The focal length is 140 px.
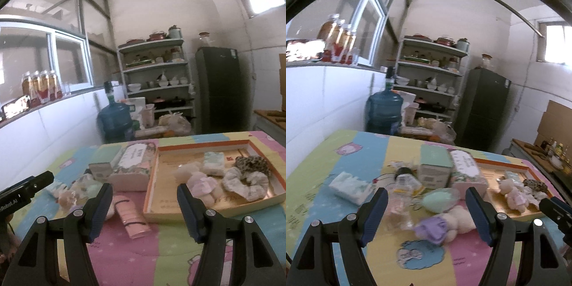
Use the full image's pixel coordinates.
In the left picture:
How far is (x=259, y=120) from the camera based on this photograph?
82.4cm

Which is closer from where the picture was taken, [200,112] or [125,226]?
[125,226]

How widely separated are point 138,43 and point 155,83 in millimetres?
699

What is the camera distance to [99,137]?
1078 mm

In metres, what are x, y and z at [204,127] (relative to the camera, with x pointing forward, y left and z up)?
(2.012, -0.985, 0.258)

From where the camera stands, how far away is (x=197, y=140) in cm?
45.8

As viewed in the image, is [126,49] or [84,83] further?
[126,49]

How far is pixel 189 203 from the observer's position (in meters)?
0.082

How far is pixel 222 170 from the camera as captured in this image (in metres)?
0.255

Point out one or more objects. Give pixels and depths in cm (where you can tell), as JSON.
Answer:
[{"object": "floral tissue box", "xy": [133, 167], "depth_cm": 27.6}, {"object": "leopard scrunchie", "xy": [252, 164], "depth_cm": 21.2}, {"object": "shallow box", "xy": [277, 193]}, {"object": "pink-dressed plush doll", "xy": [201, 187], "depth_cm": 21.7}, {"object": "white scrunchie", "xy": [247, 183], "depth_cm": 21.6}, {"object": "small tissue pack", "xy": [213, 162], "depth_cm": 27.8}]

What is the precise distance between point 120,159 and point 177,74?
2.024 metres

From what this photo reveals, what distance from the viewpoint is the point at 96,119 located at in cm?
106.5

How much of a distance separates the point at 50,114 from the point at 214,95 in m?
1.831

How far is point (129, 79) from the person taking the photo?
2.091m

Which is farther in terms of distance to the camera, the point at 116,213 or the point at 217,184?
the point at 116,213

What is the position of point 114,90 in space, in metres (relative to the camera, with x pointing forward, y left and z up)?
(1.546, 0.347, 0.641)

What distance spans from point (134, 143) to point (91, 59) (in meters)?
1.106

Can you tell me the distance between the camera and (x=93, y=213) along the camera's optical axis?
7.3 centimetres
